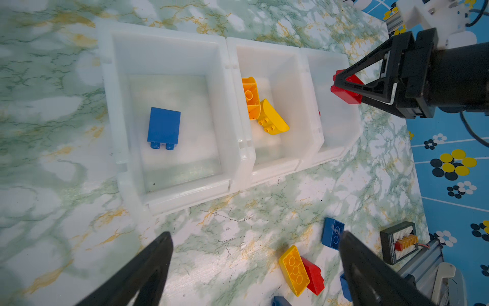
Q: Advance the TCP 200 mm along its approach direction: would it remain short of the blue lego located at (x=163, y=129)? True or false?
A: False.
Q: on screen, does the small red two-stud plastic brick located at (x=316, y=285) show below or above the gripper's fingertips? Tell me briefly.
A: In the image, the small red two-stud plastic brick located at (x=316, y=285) is below the gripper's fingertips.
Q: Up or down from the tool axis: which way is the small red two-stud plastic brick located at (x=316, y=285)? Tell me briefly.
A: Go down.
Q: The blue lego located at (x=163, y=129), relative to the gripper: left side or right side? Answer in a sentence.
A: In the photo, the blue lego located at (x=163, y=129) is found to the left of the gripper.
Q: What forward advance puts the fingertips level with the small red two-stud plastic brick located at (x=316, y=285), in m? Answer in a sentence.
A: The forward distance from the fingertips along the tool axis to the small red two-stud plastic brick located at (x=316, y=285) is 0.089 m.
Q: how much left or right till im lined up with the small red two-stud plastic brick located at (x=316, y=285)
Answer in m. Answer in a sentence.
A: The side offset from the fingertips to the small red two-stud plastic brick located at (x=316, y=285) works out to 0.101 m right.
